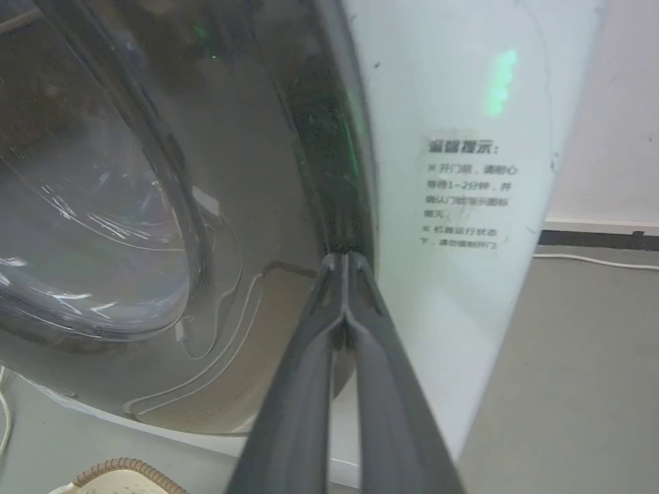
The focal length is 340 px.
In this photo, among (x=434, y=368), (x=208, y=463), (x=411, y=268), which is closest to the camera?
(x=411, y=268)

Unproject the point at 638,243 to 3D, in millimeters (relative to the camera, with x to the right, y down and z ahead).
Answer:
(644, -8, 668)

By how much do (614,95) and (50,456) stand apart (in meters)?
1.103

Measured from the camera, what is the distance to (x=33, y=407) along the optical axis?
0.610m

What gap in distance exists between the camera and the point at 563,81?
0.296ft

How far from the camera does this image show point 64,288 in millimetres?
305

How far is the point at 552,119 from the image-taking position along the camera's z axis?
97 mm

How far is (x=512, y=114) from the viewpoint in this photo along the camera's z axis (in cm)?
9.9

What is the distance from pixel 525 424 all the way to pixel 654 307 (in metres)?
0.359

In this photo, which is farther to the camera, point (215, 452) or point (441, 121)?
point (215, 452)

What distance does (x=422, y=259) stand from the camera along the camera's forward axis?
0.144 meters

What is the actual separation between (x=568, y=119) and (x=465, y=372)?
0.148 meters

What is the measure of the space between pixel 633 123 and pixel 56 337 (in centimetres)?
85.0

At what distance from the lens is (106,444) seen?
54.0cm

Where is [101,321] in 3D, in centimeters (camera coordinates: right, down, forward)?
(-19.5, 6.4, 28.7)

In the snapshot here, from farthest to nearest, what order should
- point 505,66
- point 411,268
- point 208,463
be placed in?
1. point 208,463
2. point 411,268
3. point 505,66

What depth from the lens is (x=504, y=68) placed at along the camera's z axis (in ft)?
0.302

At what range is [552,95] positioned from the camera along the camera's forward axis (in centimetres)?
9.3

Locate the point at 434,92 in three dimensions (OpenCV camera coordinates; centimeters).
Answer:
(3.2, -4.7, 10.1)

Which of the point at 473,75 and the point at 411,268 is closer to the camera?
the point at 473,75

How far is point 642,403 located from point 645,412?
0.045 ft

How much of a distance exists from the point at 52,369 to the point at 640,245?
97.5 centimetres

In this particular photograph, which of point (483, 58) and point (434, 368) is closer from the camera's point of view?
point (483, 58)
